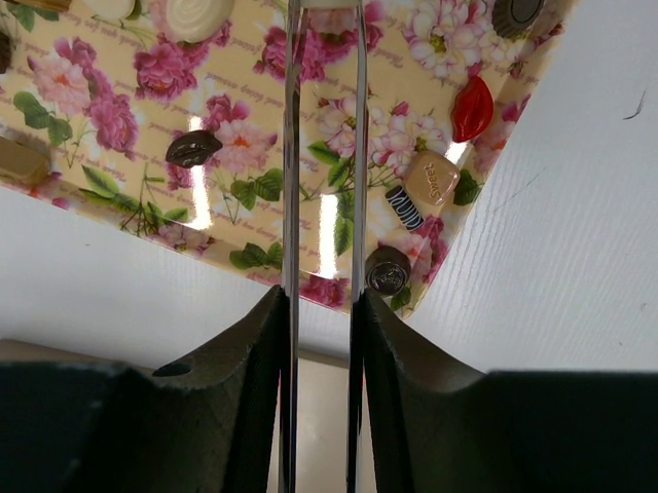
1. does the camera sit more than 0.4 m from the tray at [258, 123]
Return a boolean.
false
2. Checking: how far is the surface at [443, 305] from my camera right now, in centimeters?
Around 25.7 cm.
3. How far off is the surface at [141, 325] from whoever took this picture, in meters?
About 0.286 m from the camera.
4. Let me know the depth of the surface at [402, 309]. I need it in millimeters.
Looks like 246 mm.
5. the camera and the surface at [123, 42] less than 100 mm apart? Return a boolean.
false
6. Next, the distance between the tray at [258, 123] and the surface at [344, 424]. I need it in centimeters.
That's roughly 22.4 cm.
